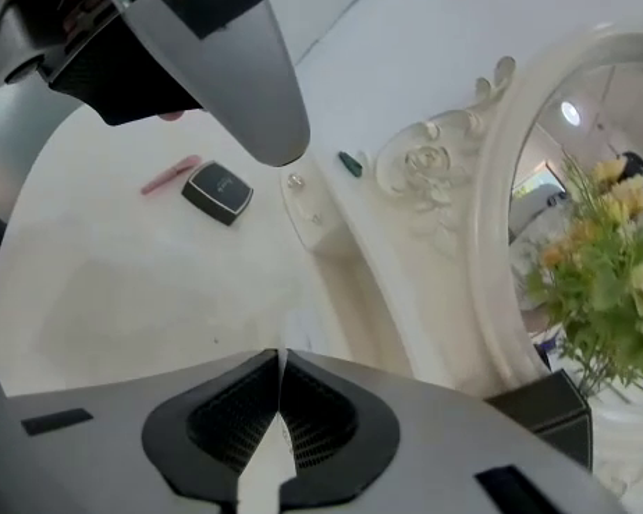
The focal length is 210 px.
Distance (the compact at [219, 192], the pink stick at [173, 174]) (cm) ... 5.8
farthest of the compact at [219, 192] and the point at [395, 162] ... point at [395, 162]
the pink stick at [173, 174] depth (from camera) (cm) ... 18.1
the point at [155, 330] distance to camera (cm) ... 11.3
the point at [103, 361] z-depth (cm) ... 7.9
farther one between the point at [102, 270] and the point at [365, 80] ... point at [365, 80]
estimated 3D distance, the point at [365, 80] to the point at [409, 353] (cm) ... 58.8
